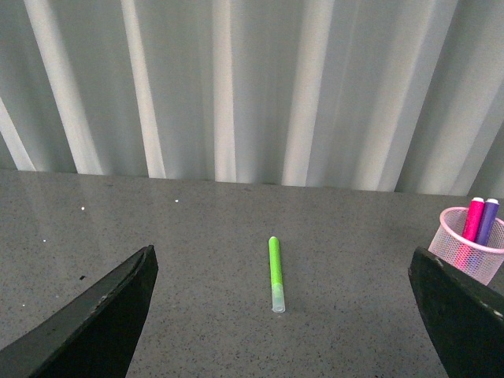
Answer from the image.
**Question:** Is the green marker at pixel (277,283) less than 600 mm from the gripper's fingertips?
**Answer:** Yes

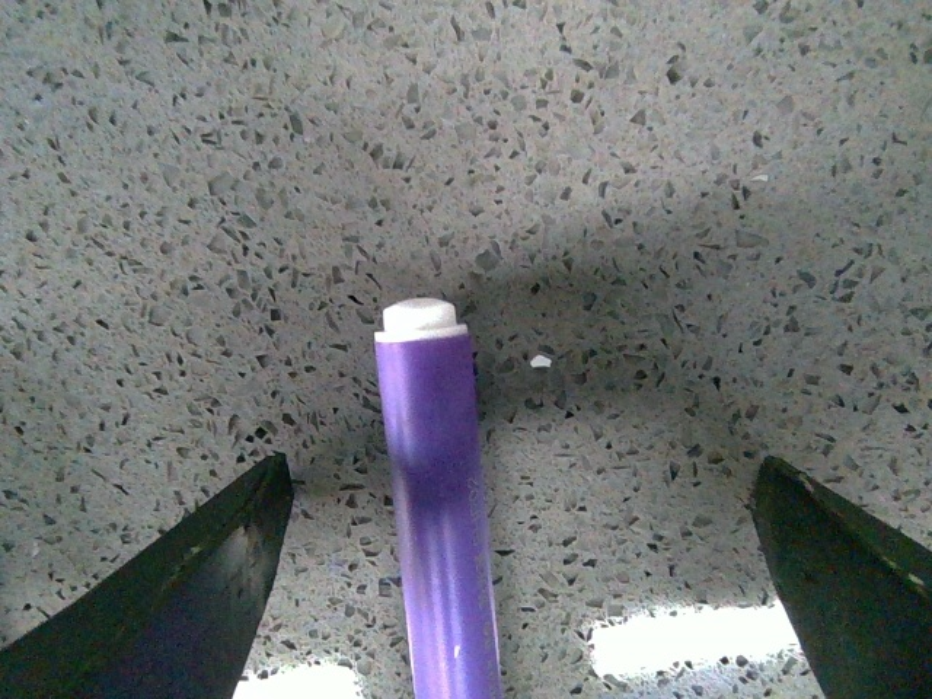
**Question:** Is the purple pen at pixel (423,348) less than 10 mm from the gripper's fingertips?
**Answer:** No

